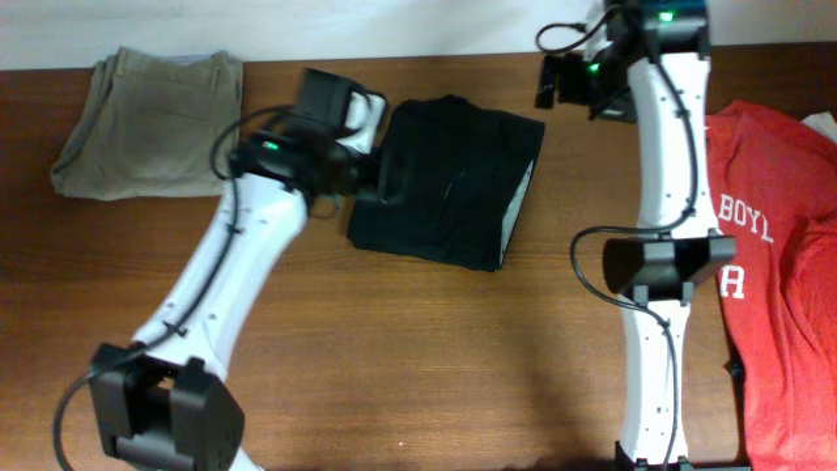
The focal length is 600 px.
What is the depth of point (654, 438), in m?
0.676
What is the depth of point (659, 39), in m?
0.578
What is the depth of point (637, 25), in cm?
58.8
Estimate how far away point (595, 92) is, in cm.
73.3
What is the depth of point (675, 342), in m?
0.661
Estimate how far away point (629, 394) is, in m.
0.698
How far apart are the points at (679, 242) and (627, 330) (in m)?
0.117
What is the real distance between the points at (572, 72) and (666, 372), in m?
0.378
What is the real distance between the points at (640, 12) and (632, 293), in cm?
29.0
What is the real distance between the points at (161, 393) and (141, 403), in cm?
1.9
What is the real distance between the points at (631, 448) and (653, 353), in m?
0.118
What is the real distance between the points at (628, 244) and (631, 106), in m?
0.230
